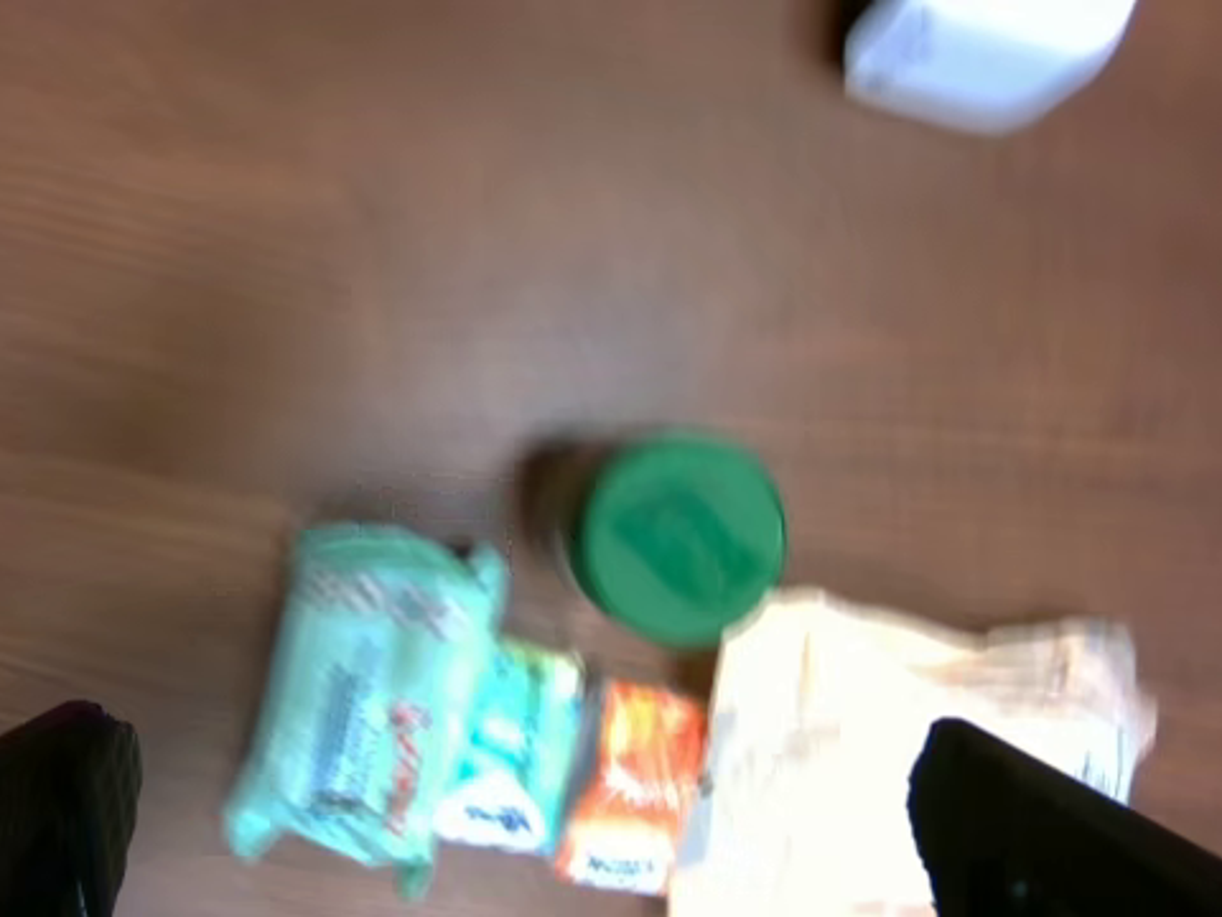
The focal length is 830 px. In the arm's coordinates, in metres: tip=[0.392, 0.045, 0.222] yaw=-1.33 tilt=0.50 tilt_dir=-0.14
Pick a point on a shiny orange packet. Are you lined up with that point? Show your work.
Shiny orange packet: at (619, 849)
Spot straight below the gripper: (399, 557)
Gap right in the picture ≈ 0.085 m
Gap up in the picture ≈ -0.112 m
Picture right, in the arm's axes = (cos(yaw), sin(yaw)) = (cos(-1.33), sin(-1.33)) = (0.238, -0.971)
Picture up, in the arm's axes = (-sin(yaw), cos(yaw)) = (0.971, 0.238)
Move = gap right × picture right + gap up × picture up = 0.085 × (0.238, -0.971) + (-0.112) × (0.971, 0.238) = (-0.089, -0.109) m
Goal = tip + move = (0.392, 0.045) + (-0.089, -0.109) = (0.303, -0.064) m
Length of the move = √((-0.089)² + (-0.109)²) = 0.141 m
Lined up (within 0.02 m)? 0.141 ≥ 0.02, so no
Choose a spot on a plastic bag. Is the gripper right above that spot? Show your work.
Plastic bag: at (393, 602)
Spot straight below the gripper: (399, 557)
Gap right in the picture ≈ -0.002 m
Gap up in the picture ≈ -0.016 m
Picture right, in the arm's axes = (cos(yaw), sin(yaw)) = (cos(-1.33), sin(-1.33)) = (0.238, -0.971)
Picture up, in the arm's axes = (-sin(yaw), cos(yaw)) = (0.971, 0.238)
Move = gap right × picture right + gap up × picture up = -0.002 × (0.238, -0.971) + (-0.016) × (0.971, 0.238) = (-0.016, -0.002) m
Goal = tip + move = (0.392, 0.045) + (-0.016, -0.002) = (0.376, 0.043) m
Length of the move = √((-0.016)² + (-0.002)²) = 0.016 m
Lined up (within 0.02 m)? 0.016 < 0.02, so yes
